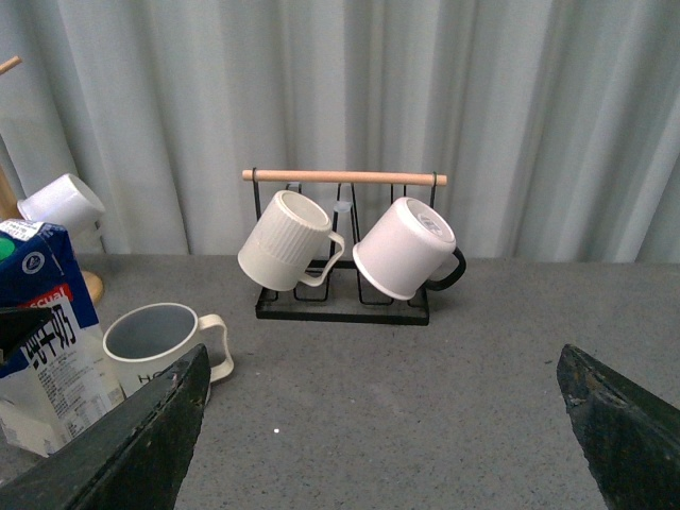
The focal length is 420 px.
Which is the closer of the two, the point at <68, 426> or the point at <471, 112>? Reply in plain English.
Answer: Of the point at <68, 426> and the point at <471, 112>, the shallower in depth is the point at <68, 426>.
